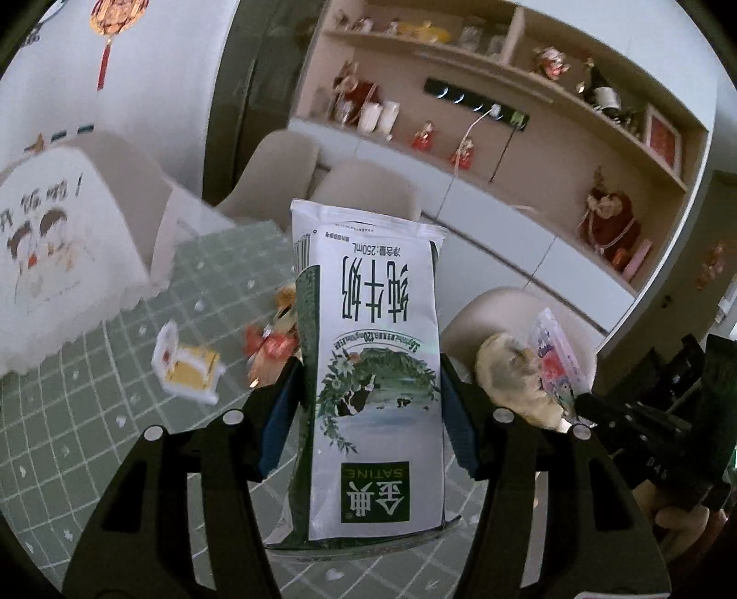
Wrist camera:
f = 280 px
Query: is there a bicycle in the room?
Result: no, there isn't
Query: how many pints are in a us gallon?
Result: 8 pints
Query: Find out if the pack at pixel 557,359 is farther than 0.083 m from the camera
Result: yes
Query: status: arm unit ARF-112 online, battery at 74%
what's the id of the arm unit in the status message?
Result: the arm unit's id is ARF-112.
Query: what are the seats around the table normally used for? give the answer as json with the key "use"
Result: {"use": "sitting on"}
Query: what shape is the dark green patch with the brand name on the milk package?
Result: roughly square
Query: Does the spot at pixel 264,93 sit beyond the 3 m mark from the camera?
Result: no
